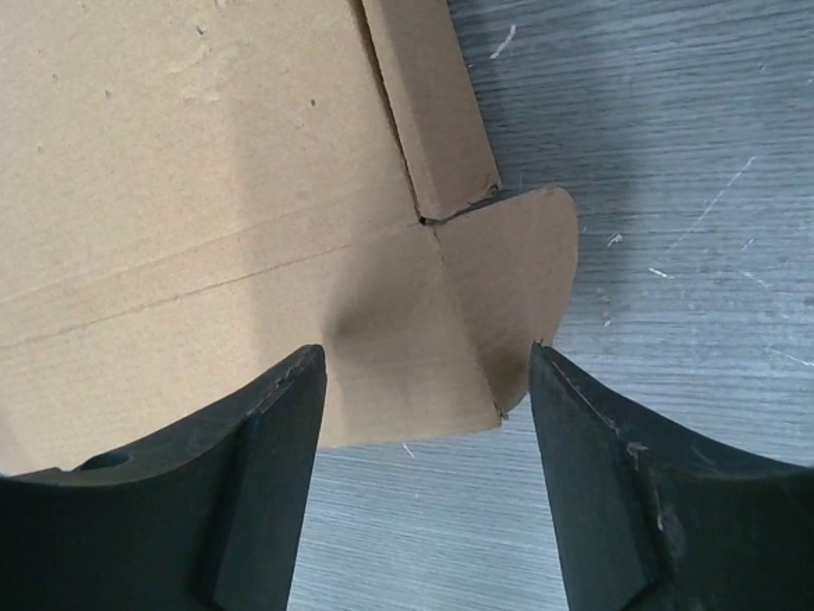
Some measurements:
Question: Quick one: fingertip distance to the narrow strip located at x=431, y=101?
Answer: roughly 6.7 cm

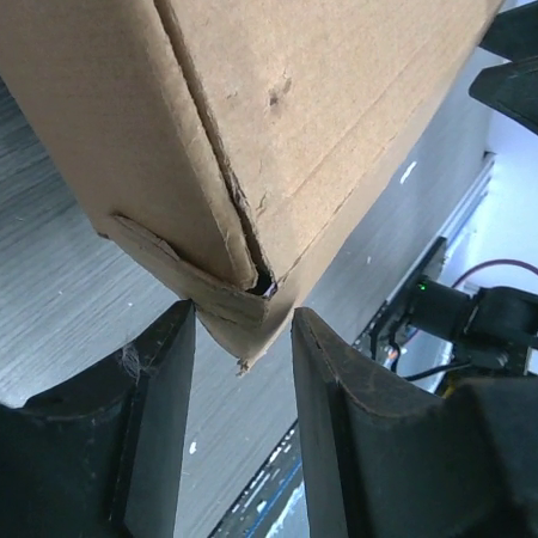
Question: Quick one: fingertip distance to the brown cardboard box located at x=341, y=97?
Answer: roughly 6.9 cm

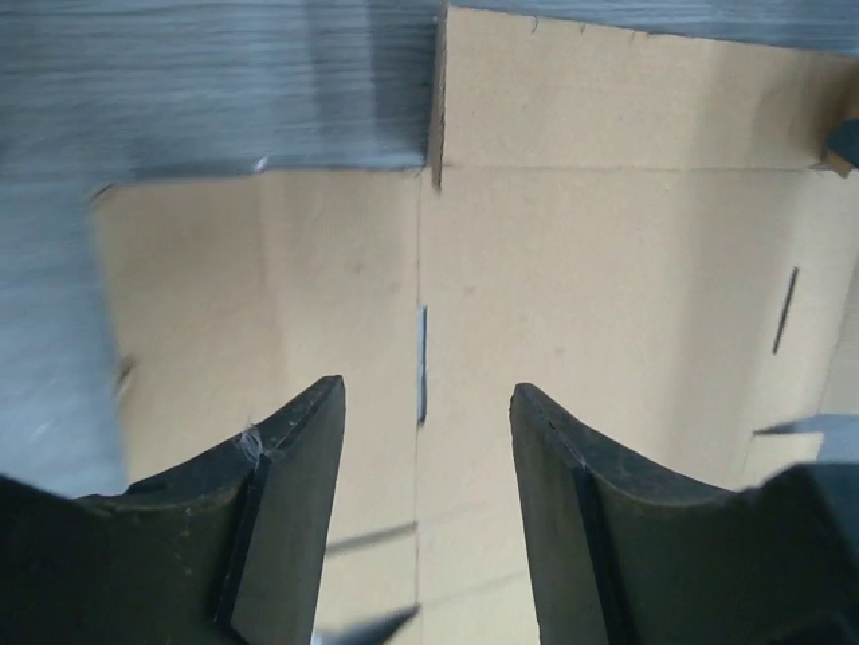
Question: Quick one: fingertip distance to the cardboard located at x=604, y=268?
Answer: roughly 15.8 cm

